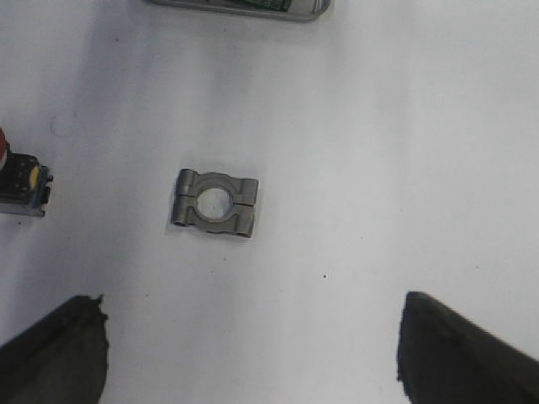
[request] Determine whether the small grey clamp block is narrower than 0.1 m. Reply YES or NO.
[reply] YES
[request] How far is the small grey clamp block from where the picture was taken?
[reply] approx. 0.31 m
